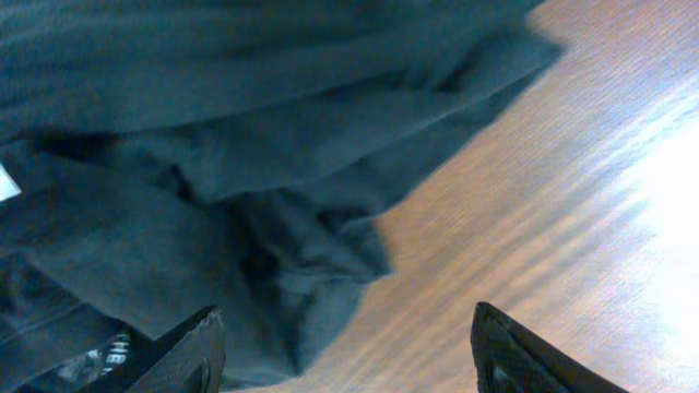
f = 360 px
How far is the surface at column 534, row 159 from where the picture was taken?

180 millimetres

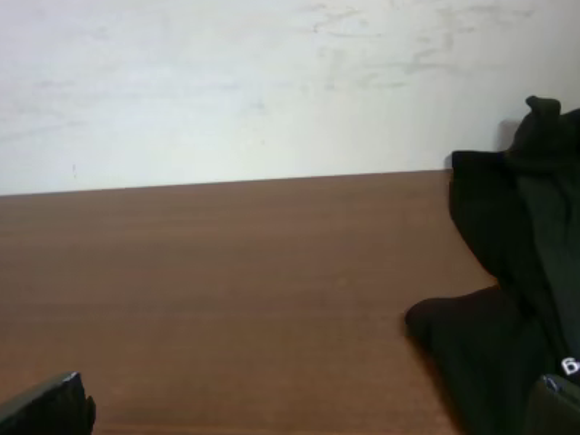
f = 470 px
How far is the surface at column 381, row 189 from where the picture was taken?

570 millimetres

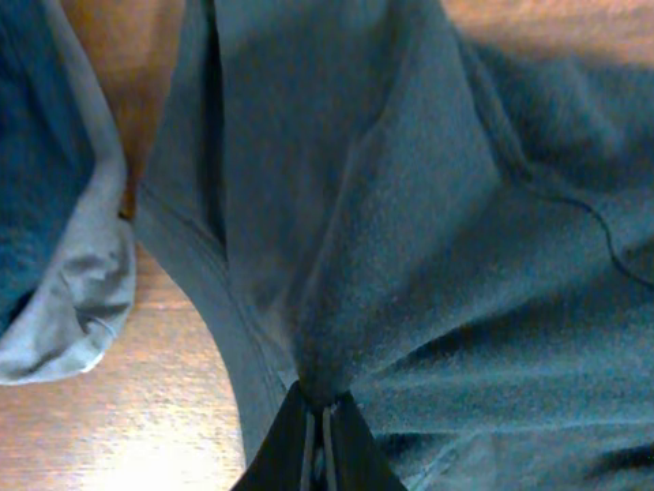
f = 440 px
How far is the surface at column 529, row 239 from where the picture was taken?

166 millimetres

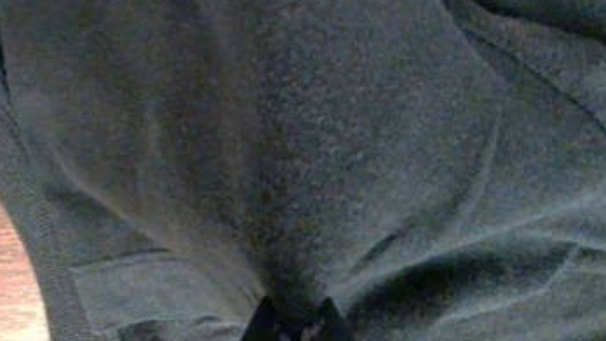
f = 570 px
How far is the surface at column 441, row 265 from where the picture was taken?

170 millimetres

